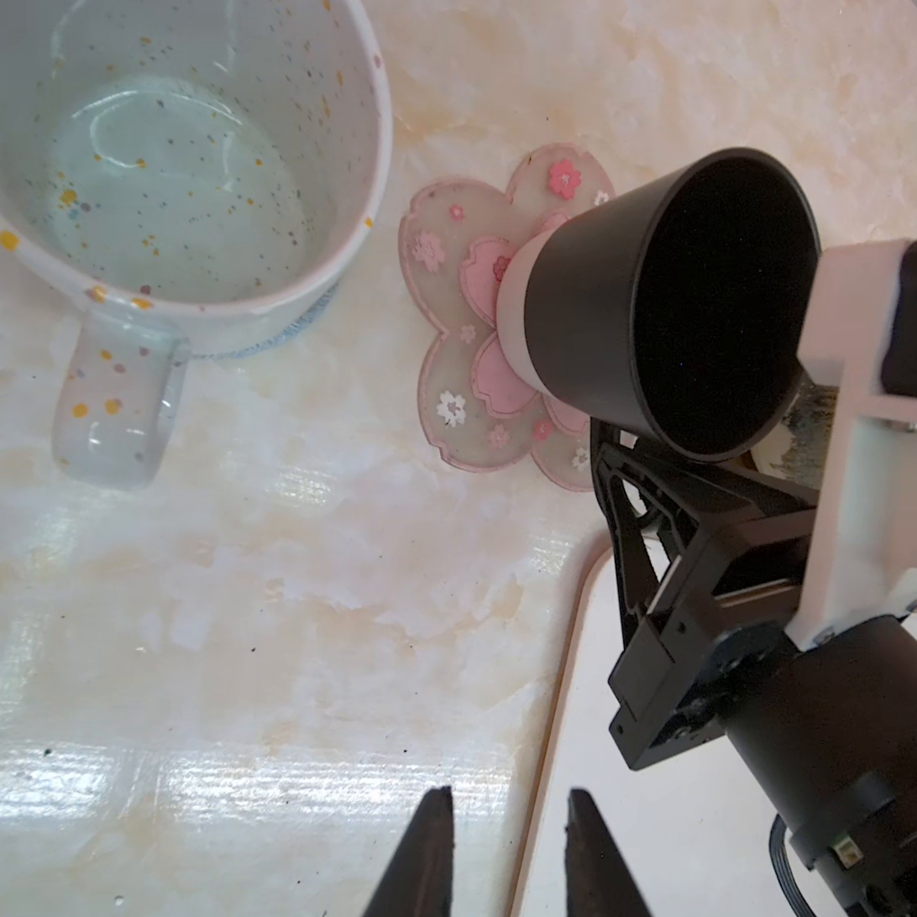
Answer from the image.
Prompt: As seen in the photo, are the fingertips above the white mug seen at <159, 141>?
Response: No.

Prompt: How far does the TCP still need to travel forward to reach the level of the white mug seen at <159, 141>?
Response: Approximately 16.2 centimetres.

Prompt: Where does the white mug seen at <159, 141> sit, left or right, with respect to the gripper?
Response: Looks like left.

